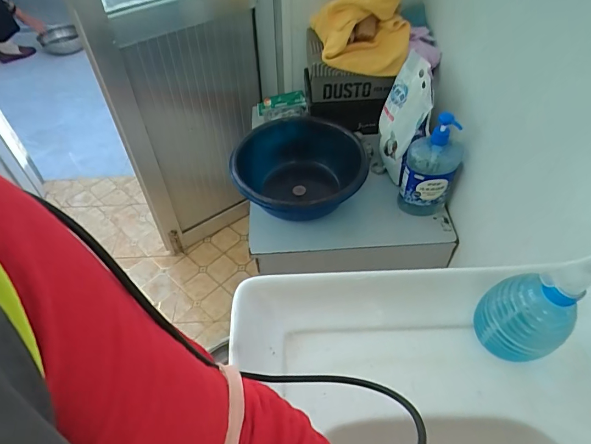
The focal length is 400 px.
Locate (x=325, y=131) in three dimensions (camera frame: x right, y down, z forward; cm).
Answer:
(8.1, -24.1, 106.3)

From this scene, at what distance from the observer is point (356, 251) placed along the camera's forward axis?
3.161ft

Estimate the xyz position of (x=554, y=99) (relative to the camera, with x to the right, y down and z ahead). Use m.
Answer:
(0.421, -0.199, 0.650)

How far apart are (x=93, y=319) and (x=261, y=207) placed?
75.7 centimetres

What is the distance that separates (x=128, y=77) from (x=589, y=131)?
98.4cm

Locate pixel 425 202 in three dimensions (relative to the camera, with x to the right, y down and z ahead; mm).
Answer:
(328, -49, 1011)

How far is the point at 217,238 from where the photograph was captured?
1692 millimetres

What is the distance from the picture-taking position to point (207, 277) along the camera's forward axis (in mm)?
1543

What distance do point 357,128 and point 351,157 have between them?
265mm

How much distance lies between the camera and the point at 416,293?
0.489 m

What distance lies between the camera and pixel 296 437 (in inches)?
9.75

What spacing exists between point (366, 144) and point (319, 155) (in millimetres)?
158

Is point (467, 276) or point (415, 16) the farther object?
point (415, 16)

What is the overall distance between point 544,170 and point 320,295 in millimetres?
455

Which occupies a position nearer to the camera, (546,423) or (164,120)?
(546,423)

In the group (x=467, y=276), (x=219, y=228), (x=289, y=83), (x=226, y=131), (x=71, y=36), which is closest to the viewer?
(x=467, y=276)

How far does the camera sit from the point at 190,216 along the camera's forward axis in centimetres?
157.2

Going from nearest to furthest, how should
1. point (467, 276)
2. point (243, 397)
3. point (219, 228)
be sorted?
point (243, 397) → point (467, 276) → point (219, 228)

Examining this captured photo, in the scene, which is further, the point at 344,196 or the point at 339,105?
the point at 339,105

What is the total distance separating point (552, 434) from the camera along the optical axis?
0.404 meters

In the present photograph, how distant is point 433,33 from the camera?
1.143m

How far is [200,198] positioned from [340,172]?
64.7 cm

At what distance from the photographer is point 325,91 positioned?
46.39 inches
